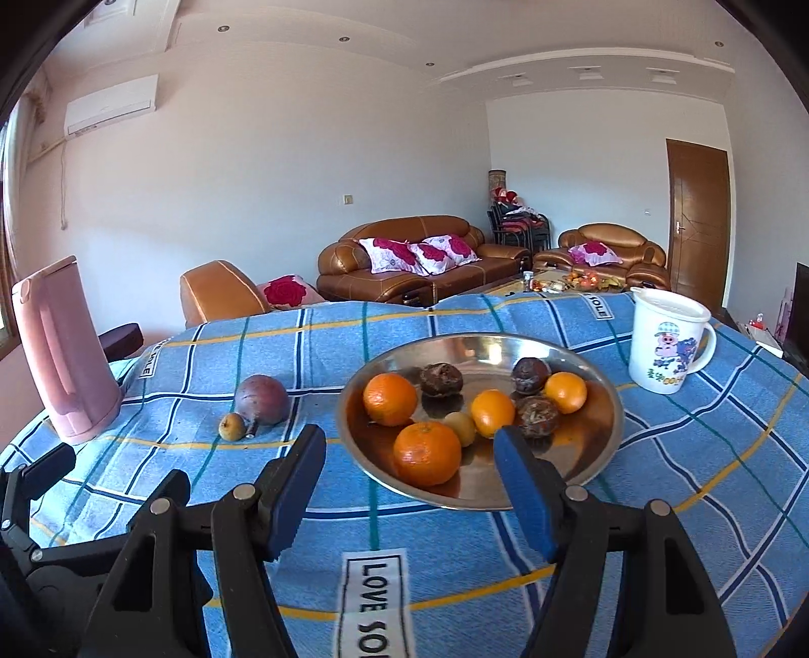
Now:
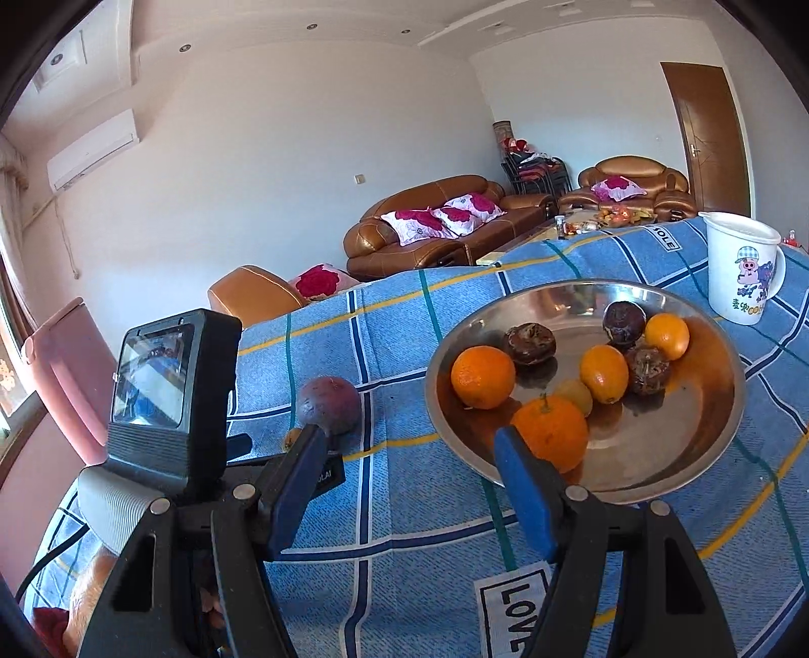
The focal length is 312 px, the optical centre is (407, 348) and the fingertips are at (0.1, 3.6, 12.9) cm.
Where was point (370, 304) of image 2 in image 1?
[316, 323]
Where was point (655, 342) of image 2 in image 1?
[549, 395]
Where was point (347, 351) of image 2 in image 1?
[289, 359]
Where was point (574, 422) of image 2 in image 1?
[449, 448]
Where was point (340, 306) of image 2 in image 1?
[291, 320]
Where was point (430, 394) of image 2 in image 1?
[341, 406]
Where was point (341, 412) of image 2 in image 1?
[269, 407]
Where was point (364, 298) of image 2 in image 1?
[312, 317]
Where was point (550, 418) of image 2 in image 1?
[428, 441]
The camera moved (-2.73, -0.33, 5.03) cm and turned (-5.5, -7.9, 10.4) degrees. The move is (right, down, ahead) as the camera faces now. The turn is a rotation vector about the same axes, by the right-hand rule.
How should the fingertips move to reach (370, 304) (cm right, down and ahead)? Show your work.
Match in image 1: (316, 323)
Lens distortion: too large to triangulate
Depth by eye ~ 31.5 cm
Right of the camera = (x - centre x) * depth / focal length = (370 - 407) * 31.5 / 312 = -3.7 cm
Down from the camera = (y - centre y) * depth / focal length = (304 - 348) * 31.5 / 312 = -4.4 cm
From the fingertips = (right, down, depth) - fingertips = (-3.7, -4.4, 31.5) - (0.1, 3.6, 12.9) = (-3.8, -8.0, 18.6) cm
Between the fingers? no
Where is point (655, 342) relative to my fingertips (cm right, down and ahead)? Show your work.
Match in image 1: (549, 395)
Lens distortion: too large to triangulate
Depth by eye ~ 18.3 cm
Right of the camera ~ 18.9 cm
Down from the camera ~ -0.4 cm
From the fingertips = (right, down, depth) - fingertips = (18.9, -0.4, 18.3) - (0.1, 3.6, 12.9) = (18.8, -4.0, 5.4) cm
Between the fingers? no
